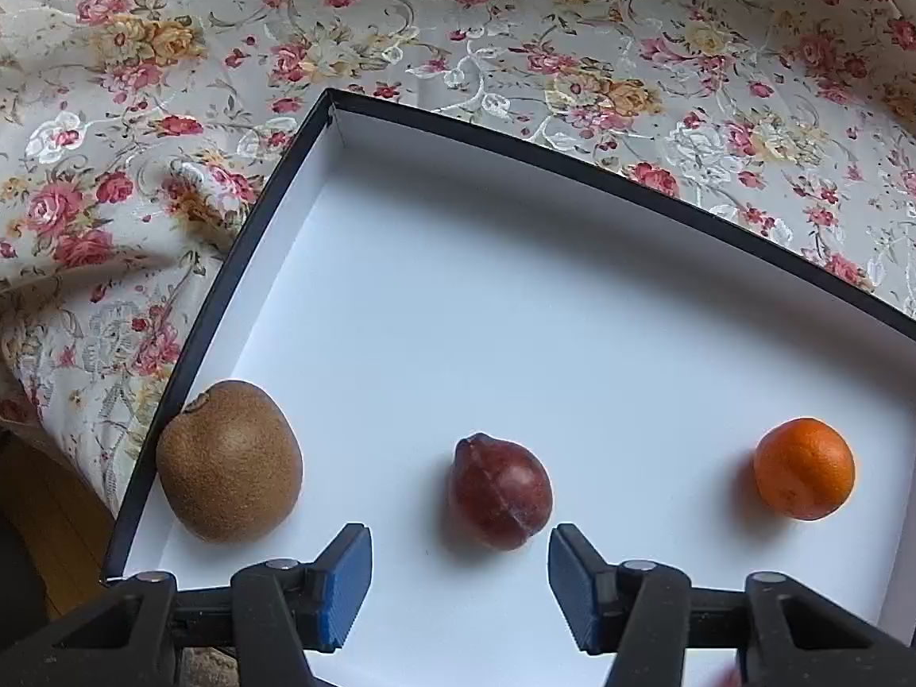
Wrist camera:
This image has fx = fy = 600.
If the brown kiwi near (229, 472) drifted to the left in the image, would it gain clearance from the dark plum near (499, 492)? Yes.
In which direction, rightward or leftward from the camera, would a sideways sweep of the mandarin near (805, 468) bring it into contact with the brown kiwi near (229, 472)? Leftward.
Wedging a spacer between the dark plum near (499, 492) and the mandarin near (805, 468), should it be placed just left or right of the mandarin near (805, 468) in the image? Left.
